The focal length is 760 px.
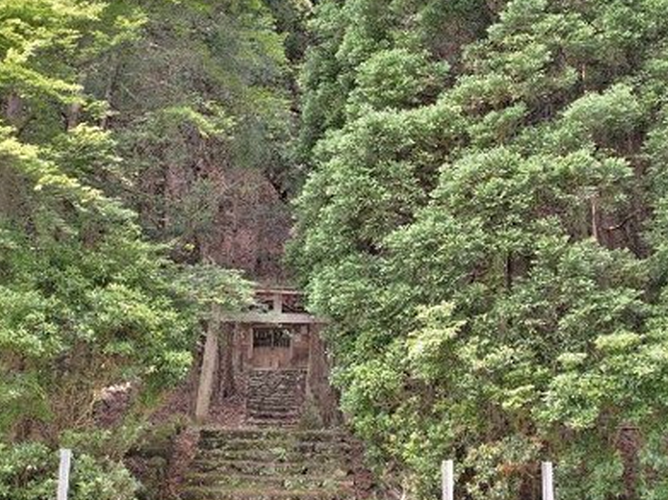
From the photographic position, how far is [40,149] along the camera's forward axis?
25.3ft

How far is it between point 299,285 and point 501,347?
405cm

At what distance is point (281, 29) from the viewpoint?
45.3ft

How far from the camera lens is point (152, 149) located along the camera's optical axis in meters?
12.5

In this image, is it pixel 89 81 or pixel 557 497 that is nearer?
pixel 557 497

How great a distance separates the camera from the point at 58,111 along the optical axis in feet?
30.6

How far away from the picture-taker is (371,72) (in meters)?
9.39

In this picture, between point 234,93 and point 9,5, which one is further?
point 234,93

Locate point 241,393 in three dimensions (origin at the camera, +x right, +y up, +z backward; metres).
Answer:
(-2.10, -3.26, -17.11)

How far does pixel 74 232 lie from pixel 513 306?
16.0ft

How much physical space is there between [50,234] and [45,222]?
253 millimetres

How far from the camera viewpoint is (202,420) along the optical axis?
1286 cm

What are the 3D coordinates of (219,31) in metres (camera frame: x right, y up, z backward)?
(-1.50, 2.86, -9.89)

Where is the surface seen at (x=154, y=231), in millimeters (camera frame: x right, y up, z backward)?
(-2991, 314, -12500)

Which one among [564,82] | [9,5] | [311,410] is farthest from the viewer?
[311,410]

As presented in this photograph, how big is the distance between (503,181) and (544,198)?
0.55 m

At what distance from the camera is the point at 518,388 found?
25.4 feet

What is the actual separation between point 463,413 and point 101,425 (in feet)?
14.1

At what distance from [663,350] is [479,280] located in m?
2.01

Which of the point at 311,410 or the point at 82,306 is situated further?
the point at 311,410

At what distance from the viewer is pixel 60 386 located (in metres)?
8.52

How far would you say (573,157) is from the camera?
8.09m

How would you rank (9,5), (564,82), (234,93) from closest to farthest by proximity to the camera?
1. (9,5)
2. (564,82)
3. (234,93)
